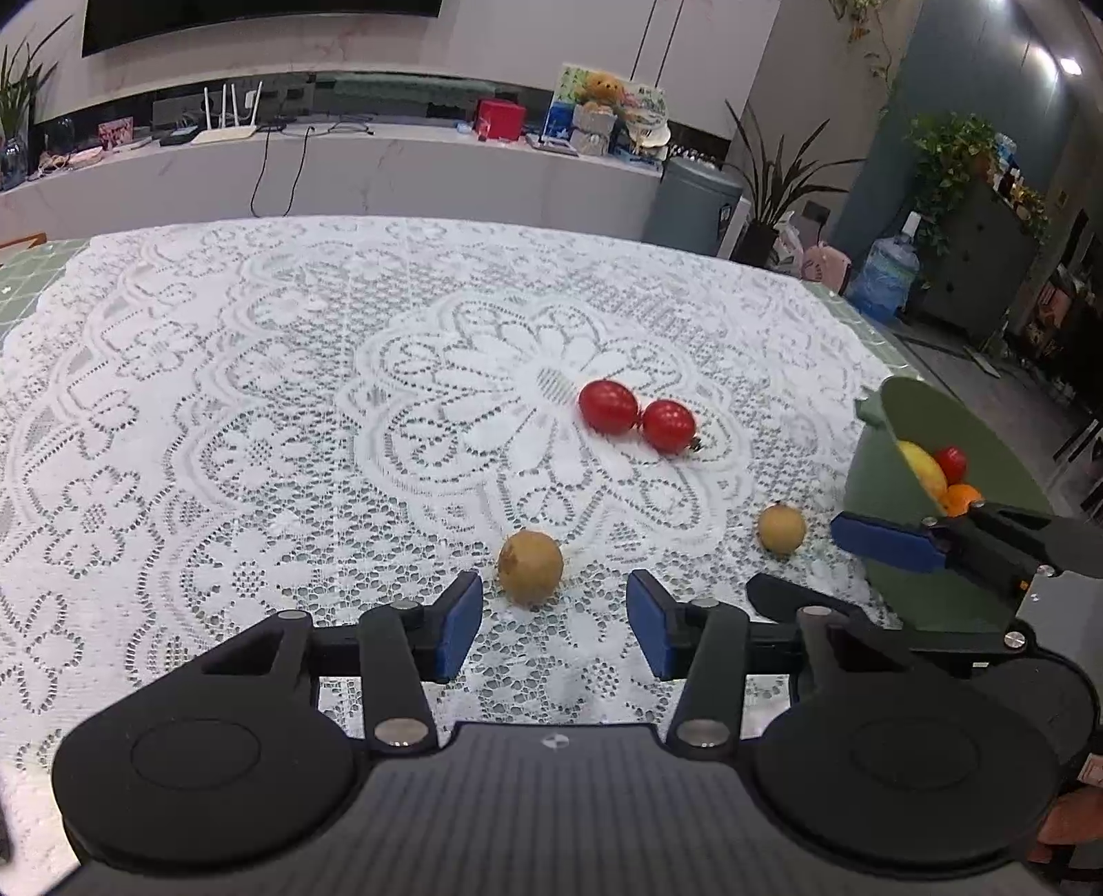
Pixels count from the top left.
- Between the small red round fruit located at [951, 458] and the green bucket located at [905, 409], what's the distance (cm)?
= 6.0
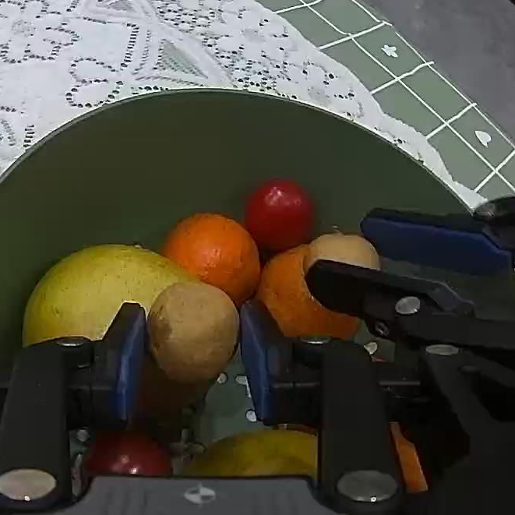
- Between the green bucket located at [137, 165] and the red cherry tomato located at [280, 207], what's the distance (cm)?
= 5.9
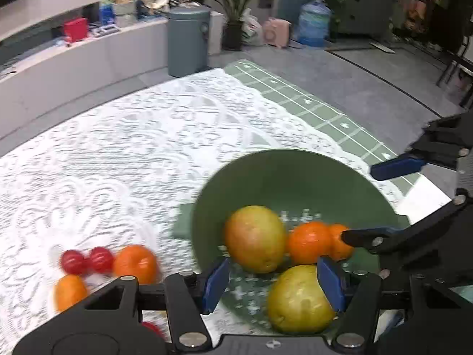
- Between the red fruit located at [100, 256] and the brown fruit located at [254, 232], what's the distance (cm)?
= 16.1
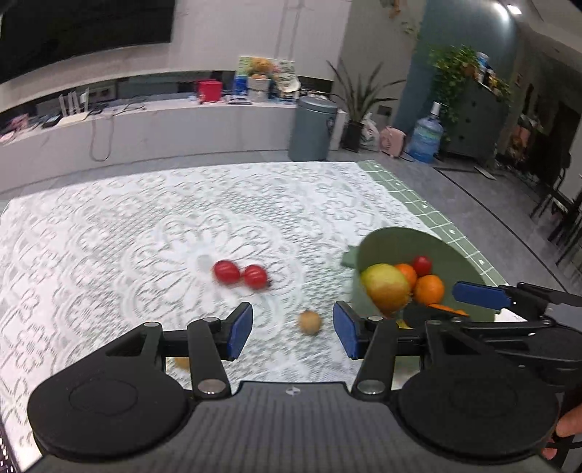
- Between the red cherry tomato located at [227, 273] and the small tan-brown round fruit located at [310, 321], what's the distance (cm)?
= 11.4
